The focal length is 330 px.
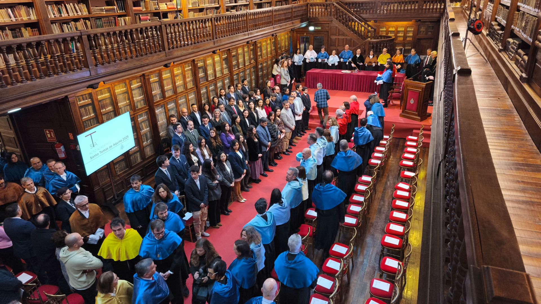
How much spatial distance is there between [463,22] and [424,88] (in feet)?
8.80

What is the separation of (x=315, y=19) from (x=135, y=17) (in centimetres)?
1023

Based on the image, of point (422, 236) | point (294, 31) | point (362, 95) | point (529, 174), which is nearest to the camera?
point (529, 174)

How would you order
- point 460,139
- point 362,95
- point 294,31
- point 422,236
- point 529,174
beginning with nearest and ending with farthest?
point 460,139, point 529,174, point 422,236, point 362,95, point 294,31

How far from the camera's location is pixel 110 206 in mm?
7605

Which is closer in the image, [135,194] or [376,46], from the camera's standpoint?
[135,194]

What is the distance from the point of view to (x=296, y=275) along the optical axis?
13.7 ft

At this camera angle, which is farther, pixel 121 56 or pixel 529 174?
pixel 121 56

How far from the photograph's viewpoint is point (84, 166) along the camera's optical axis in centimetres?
650

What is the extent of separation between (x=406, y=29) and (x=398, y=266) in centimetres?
1600

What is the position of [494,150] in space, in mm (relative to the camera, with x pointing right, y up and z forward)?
(1872, 11, 2783)

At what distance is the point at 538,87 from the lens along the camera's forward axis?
3.17 meters

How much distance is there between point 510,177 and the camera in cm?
245

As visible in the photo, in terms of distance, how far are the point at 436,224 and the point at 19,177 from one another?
24.7ft

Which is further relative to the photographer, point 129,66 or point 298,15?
point 298,15

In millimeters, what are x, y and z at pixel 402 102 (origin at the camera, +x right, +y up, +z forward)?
(4786, 1813, 12086)

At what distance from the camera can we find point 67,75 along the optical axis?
6.23m

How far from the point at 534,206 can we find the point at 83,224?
5.57 meters

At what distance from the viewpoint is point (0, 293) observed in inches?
158

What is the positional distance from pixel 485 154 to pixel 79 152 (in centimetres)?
759

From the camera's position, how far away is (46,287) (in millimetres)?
4516

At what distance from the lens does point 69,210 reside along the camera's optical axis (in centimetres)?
545

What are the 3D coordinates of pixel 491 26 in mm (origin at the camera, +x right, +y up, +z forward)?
(4505, 2552, 6793)
